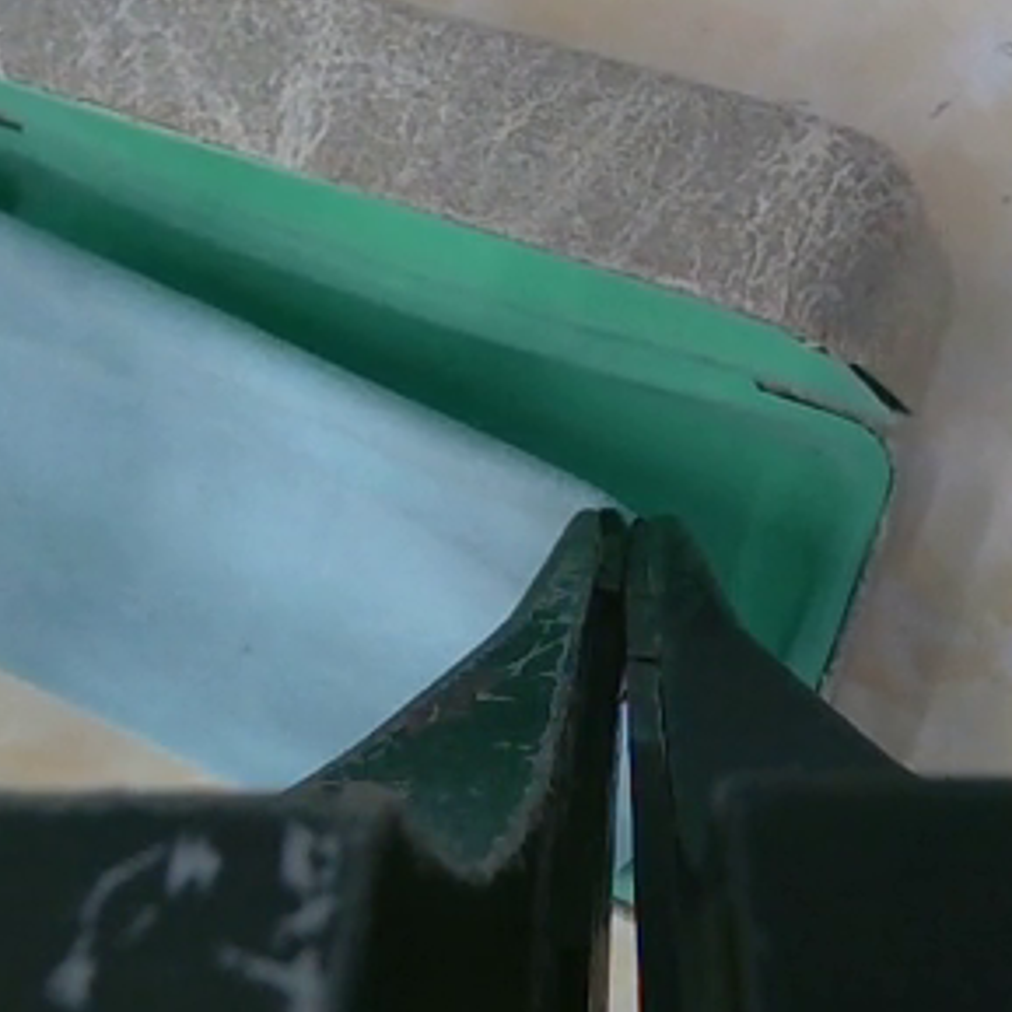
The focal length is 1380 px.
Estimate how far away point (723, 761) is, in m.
0.084
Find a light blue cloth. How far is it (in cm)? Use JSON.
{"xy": [162, 513], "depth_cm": 19.0}
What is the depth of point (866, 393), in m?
0.165
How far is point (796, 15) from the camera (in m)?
0.193
